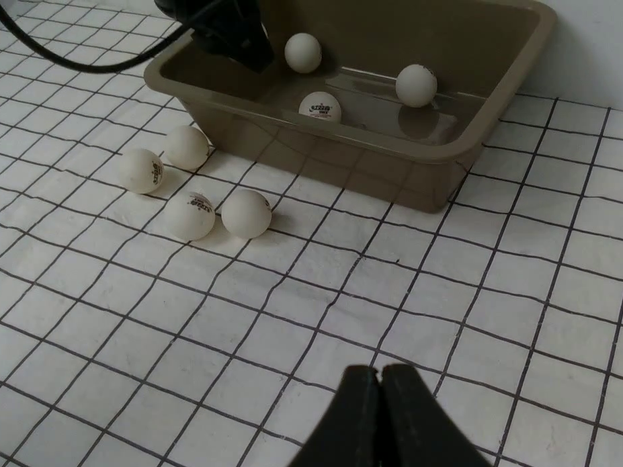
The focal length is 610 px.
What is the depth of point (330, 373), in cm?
42.2
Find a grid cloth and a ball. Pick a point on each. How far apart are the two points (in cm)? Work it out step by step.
Grid cloth: pixel (134, 355), depth ≈ 45.1 cm
Ball: pixel (245, 210), depth ≈ 49.6 cm
Difference in the image plane ≈ 13.2 cm
Depth difference = 49.6 − 45.1 = 4.5 cm
Distance = √(difference in the image plane² + depth difference²) = √(13.2² + 4.5²) = 13.9 cm
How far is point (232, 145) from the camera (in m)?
0.574
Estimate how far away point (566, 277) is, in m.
0.454
